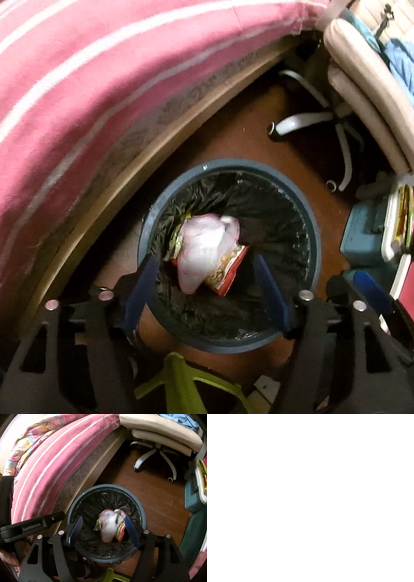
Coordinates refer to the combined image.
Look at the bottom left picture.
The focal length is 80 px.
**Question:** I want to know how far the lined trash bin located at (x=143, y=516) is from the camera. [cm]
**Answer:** 22

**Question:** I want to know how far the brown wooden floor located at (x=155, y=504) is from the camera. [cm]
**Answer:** 49

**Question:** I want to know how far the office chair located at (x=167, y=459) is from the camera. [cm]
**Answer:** 44

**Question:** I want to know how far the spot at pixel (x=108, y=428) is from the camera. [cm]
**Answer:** 36

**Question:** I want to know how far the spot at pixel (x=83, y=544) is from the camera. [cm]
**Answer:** 26

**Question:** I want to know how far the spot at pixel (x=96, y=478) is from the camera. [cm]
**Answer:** 47

